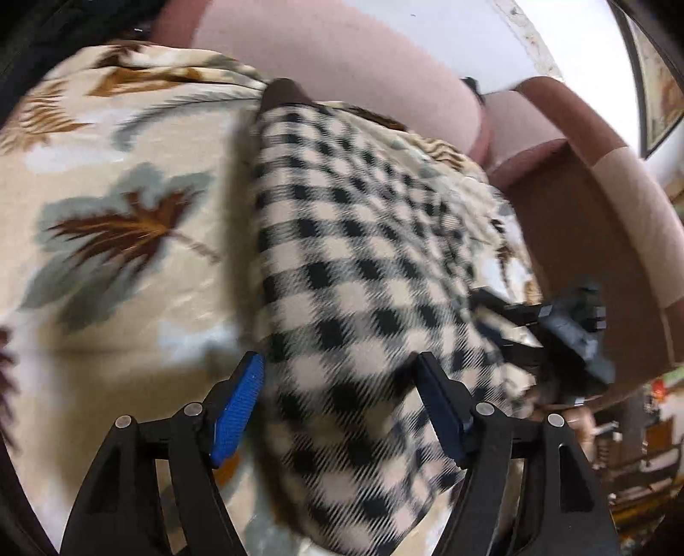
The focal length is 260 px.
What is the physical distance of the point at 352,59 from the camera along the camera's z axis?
32.1 cm

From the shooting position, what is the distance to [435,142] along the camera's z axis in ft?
1.516

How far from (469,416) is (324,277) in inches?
3.32

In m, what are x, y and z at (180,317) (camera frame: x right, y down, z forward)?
(-0.089, 0.017, 0.127)

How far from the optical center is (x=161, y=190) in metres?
0.151

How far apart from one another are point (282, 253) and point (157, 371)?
0.299 ft

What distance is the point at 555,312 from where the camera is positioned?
0.533 feet

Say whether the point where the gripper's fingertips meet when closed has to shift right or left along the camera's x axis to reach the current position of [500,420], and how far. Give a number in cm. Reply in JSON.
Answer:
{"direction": "right", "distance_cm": 5.0}

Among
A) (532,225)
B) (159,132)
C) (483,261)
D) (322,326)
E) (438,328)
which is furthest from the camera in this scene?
(532,225)

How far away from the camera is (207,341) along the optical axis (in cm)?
13.0

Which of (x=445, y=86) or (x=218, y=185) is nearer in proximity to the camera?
(x=218, y=185)

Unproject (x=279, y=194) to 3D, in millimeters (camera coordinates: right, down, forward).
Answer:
(-35, -53, 142)

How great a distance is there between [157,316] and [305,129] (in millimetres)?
167

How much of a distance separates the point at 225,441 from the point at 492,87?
1.057 meters

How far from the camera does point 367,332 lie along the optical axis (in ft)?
0.369

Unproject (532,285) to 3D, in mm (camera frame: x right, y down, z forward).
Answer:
(433, -1, 480)

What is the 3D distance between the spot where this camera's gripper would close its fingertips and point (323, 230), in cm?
6.4

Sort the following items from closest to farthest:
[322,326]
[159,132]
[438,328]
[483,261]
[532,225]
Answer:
1. [322,326]
2. [438,328]
3. [159,132]
4. [483,261]
5. [532,225]

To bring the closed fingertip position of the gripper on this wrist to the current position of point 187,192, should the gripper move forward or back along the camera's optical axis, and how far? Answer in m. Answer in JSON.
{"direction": "forward", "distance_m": 0.033}

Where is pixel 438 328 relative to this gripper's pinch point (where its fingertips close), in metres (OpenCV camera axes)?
(0.053, -0.012, 0.002)

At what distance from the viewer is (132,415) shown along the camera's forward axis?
8.7 centimetres

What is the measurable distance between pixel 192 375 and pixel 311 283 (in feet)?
0.264

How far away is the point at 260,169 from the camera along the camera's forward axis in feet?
0.515

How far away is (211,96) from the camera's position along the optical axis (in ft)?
0.761

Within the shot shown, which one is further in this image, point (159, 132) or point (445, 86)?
point (445, 86)

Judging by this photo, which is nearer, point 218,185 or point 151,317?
point 151,317

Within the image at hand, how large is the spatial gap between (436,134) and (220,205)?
491mm
